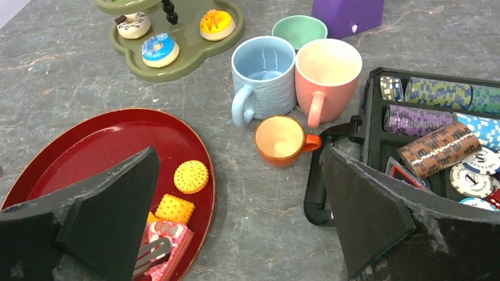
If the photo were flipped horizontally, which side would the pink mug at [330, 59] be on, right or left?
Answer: left
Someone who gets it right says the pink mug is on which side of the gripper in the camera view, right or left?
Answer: right
